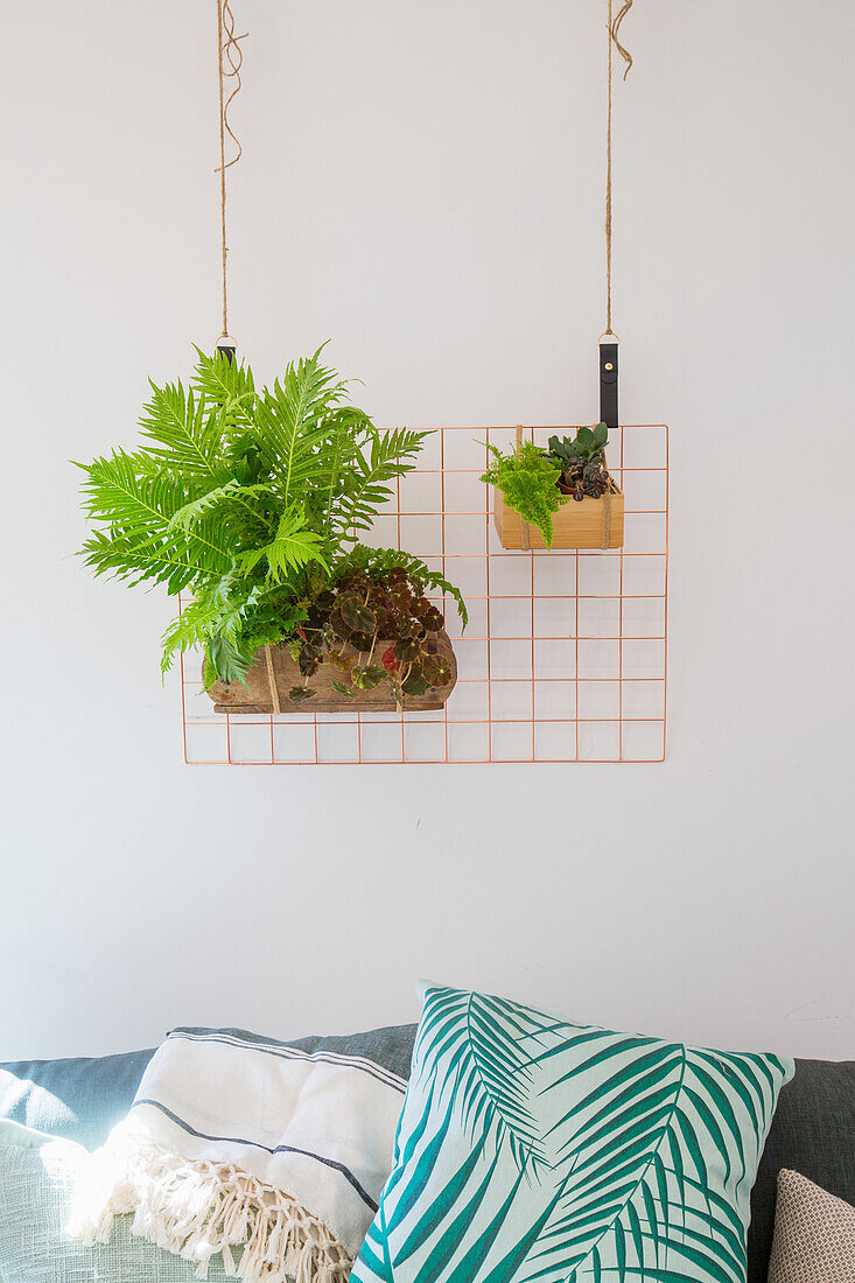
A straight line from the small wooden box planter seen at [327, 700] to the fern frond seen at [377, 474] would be 30 cm long.
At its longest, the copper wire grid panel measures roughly 75 cm.
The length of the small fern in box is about 14 cm.
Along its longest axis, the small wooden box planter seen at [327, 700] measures 32 cm.
